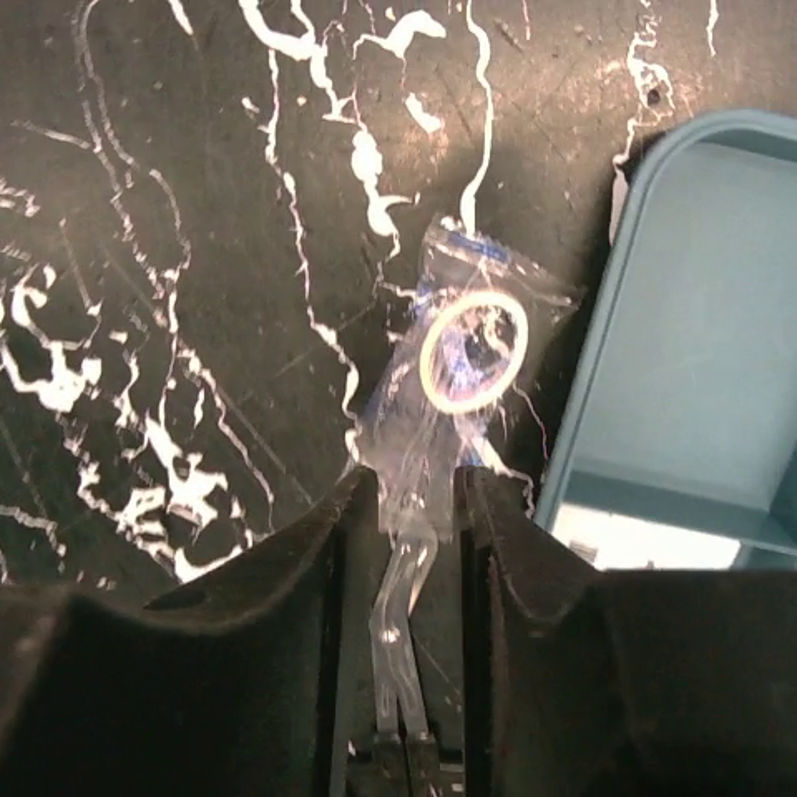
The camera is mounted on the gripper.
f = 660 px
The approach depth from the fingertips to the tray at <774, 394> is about 4.3 cm.
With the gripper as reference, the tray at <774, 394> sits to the right.
